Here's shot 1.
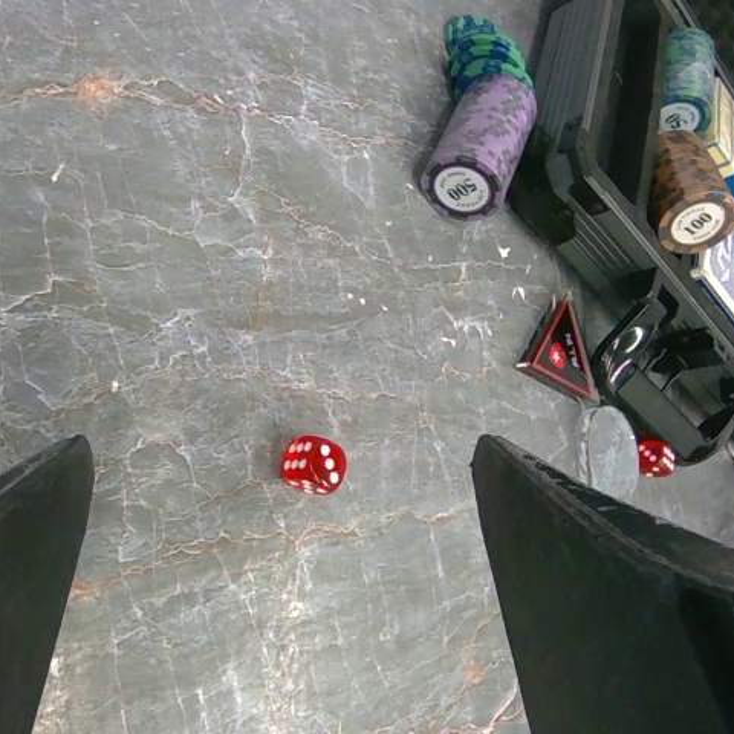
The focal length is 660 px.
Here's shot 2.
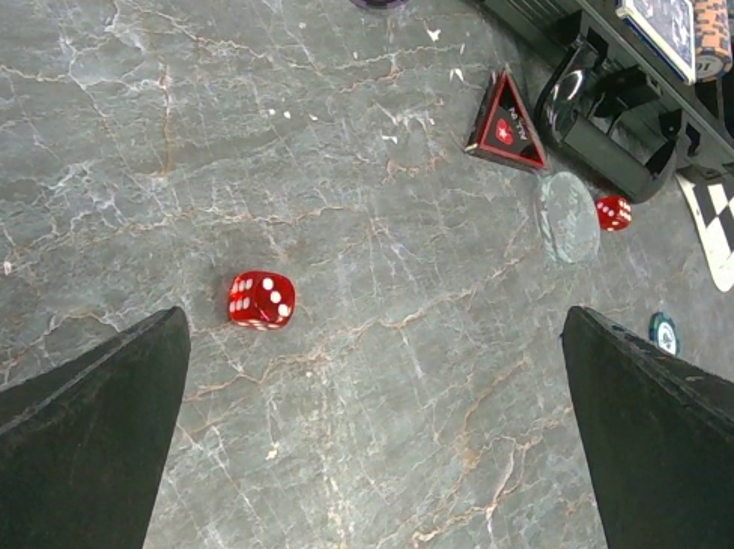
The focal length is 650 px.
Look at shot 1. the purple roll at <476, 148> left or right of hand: right
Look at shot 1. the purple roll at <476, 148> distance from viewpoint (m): 0.30
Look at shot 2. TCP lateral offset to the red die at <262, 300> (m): left: 0.04
